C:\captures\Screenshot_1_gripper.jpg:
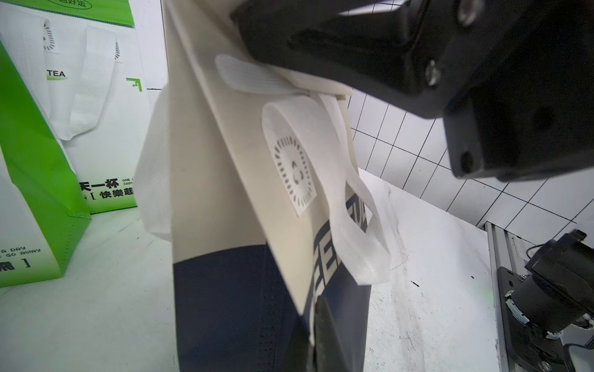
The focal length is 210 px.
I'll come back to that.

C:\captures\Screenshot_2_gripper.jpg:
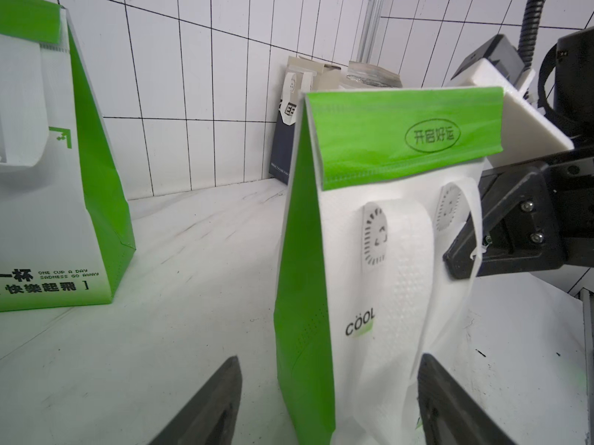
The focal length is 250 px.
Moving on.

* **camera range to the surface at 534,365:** 31.2 cm
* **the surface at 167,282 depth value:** 34.4 cm
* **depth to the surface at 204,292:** 33.9 cm
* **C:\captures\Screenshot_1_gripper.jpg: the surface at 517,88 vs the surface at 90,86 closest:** the surface at 517,88
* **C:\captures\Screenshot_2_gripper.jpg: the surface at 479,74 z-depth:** 13.7 cm
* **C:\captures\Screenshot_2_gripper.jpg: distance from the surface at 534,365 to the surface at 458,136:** 39.8 cm
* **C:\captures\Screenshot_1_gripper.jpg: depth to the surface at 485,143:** 7.1 cm
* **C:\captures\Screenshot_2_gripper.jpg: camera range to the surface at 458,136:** 10.2 cm
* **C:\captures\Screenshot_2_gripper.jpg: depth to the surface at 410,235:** 8.9 cm
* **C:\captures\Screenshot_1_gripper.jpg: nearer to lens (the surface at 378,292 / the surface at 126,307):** the surface at 126,307
